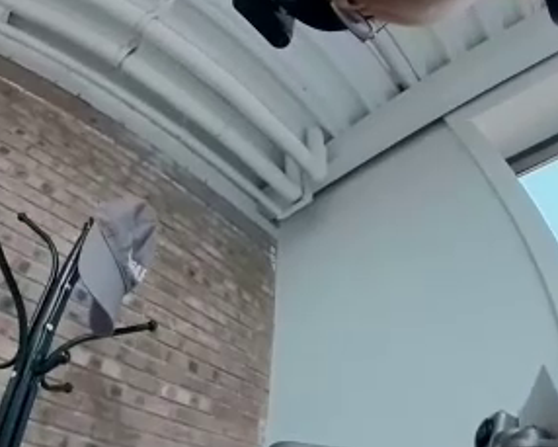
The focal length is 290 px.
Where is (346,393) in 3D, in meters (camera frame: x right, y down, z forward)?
(0.286, 0.601, 1.012)

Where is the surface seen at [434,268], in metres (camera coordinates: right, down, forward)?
(0.612, 0.144, 1.182)

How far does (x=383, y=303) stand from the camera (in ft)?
3.941

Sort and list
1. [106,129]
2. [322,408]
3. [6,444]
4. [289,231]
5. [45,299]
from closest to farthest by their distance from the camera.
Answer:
[6,444] → [45,299] → [322,408] → [106,129] → [289,231]

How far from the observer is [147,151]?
1.309 metres

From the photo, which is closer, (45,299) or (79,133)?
(45,299)

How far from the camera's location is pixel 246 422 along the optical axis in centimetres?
96.2

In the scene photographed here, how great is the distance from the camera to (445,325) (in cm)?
101.0

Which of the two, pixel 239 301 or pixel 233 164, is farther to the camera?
pixel 233 164

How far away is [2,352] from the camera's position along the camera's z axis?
1.439ft

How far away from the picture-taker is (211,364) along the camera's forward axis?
0.968 metres

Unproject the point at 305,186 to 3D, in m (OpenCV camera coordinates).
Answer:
(0.138, -0.193, 1.656)

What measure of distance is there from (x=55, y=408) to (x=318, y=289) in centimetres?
119.5

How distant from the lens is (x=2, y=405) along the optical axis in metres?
0.237

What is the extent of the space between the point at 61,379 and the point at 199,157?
1.217 metres

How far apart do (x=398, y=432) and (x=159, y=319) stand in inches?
35.16

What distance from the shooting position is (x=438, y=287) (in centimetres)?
112.0

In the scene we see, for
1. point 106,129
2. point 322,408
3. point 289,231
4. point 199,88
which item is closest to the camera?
point 322,408

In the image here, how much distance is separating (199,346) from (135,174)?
75.5 cm

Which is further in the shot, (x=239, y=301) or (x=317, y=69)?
(x=317, y=69)

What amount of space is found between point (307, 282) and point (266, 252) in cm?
31.5

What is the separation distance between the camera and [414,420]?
83.8 cm

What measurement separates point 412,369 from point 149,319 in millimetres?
922
